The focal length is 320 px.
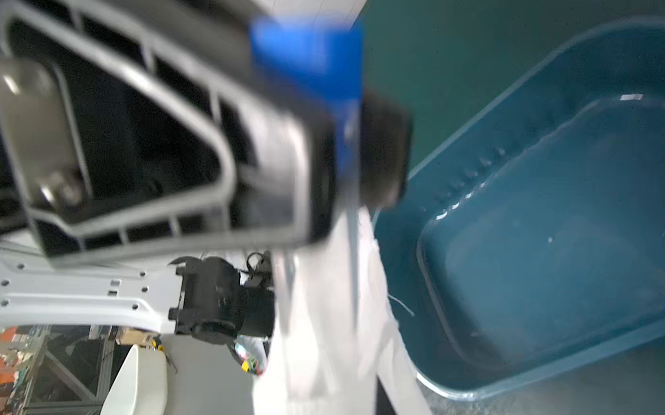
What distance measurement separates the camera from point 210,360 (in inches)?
22.43

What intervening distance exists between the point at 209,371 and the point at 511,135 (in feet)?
1.859

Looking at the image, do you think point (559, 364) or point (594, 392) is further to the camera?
point (594, 392)

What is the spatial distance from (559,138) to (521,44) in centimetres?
11.5

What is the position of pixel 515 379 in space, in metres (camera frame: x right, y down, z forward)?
(0.104, 0.092, 0.192)

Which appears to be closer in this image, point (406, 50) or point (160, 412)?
point (406, 50)

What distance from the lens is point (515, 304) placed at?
0.853 feet

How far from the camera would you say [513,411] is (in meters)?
0.243

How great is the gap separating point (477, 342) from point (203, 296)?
27.6 cm

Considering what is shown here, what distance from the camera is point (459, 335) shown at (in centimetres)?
28.3

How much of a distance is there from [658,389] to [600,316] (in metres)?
0.042

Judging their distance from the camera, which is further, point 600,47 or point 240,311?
point 240,311

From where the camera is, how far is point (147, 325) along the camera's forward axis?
0.336m

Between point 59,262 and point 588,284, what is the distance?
29.1 centimetres

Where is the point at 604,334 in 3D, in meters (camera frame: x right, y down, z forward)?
(0.175, 0.076, 0.217)

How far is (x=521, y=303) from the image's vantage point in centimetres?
25.8

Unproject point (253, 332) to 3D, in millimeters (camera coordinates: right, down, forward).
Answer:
(-104, 153, 424)

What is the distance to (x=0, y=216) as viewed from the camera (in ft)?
0.246

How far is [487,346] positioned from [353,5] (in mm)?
549

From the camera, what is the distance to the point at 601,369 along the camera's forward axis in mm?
218

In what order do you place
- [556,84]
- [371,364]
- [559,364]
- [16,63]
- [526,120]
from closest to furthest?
[16,63], [371,364], [559,364], [556,84], [526,120]

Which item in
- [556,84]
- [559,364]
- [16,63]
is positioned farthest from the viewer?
[556,84]

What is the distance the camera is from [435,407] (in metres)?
0.280
